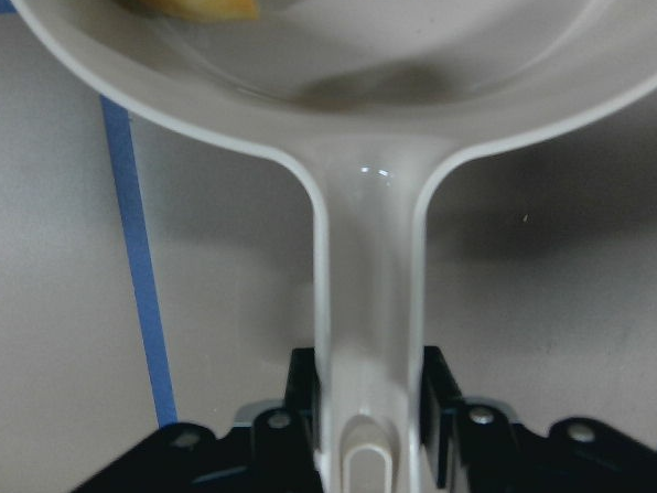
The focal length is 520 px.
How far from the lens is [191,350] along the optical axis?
9.12 inches

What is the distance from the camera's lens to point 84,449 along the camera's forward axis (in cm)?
25.3

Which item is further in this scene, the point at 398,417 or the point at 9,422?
the point at 9,422

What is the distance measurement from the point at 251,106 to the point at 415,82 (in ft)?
0.192

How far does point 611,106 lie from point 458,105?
59 millimetres

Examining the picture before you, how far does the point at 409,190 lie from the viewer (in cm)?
14.3

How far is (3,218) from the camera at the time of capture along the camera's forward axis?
0.705ft

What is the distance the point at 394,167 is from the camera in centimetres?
14.6

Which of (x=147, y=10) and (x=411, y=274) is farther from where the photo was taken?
(x=147, y=10)

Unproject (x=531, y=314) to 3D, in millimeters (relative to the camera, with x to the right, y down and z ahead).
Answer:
(87, 29, 219)

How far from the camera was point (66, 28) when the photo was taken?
140mm

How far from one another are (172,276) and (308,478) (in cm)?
15.3

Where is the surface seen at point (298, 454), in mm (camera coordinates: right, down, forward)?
(-6, 39, 95)

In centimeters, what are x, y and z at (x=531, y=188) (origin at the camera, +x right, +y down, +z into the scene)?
(7.9, -2.3, 20.1)

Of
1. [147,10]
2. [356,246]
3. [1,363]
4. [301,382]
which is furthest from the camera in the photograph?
[1,363]

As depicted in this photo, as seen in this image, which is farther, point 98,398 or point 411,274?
point 98,398

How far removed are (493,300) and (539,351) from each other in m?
0.033

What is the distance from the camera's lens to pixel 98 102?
198 mm

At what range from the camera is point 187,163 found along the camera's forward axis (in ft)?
0.670

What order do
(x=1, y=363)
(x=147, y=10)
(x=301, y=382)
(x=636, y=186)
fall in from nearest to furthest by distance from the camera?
(x=301, y=382), (x=147, y=10), (x=636, y=186), (x=1, y=363)

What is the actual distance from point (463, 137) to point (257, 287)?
4.47 inches

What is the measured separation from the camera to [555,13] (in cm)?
17.5

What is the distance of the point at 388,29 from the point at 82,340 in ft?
0.606
